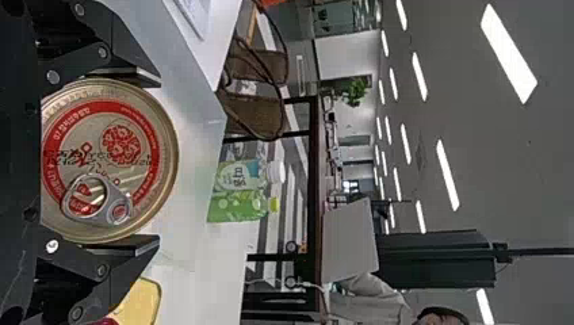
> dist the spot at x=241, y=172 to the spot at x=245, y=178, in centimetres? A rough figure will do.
approximately 1 centimeter
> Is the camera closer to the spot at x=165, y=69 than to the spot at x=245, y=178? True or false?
true
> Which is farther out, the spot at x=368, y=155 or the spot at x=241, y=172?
the spot at x=368, y=155
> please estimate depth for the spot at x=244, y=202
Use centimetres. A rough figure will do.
approximately 50 centimeters
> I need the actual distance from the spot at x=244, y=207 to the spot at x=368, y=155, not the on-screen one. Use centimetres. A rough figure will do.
approximately 721 centimeters
